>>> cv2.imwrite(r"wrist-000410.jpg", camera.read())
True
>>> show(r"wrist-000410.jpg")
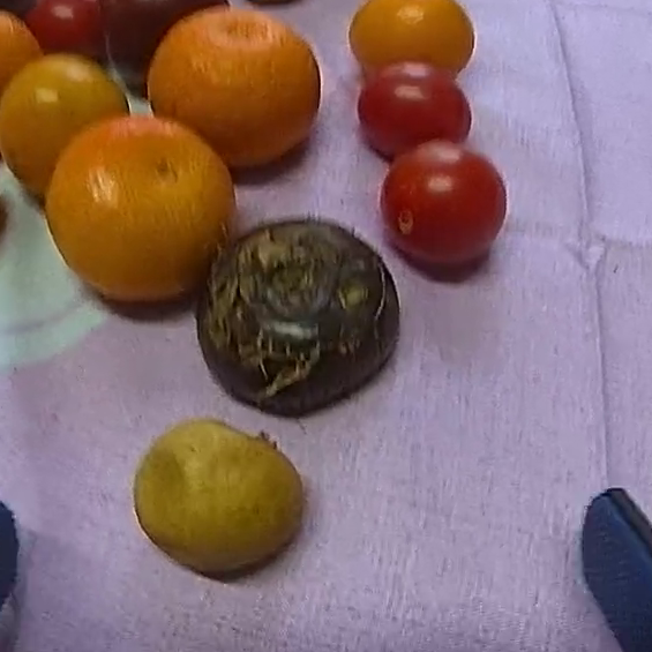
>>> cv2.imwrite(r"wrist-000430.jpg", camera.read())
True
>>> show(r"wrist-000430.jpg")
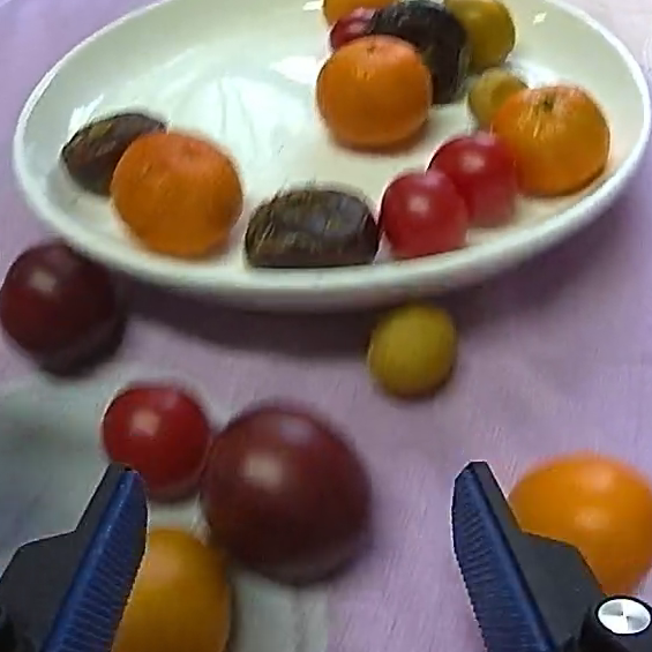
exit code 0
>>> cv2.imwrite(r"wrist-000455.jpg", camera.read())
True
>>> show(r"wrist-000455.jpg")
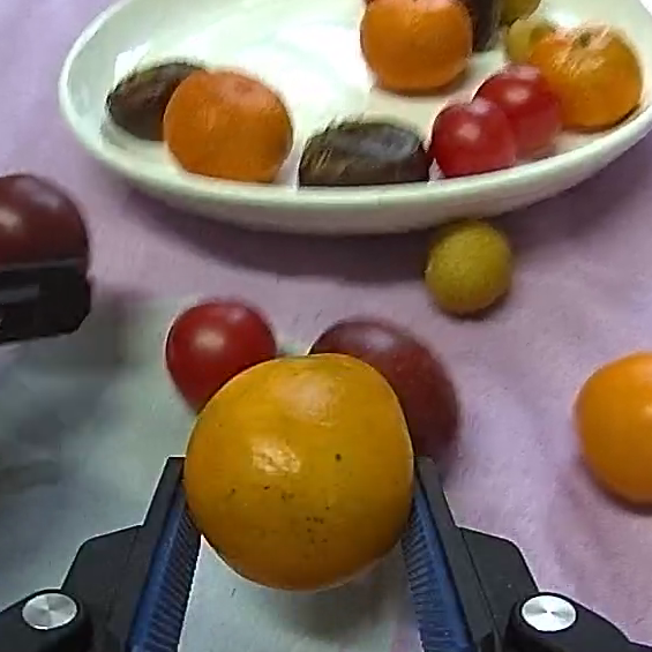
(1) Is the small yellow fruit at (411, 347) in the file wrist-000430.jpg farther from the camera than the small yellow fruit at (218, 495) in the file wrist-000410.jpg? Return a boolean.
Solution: true
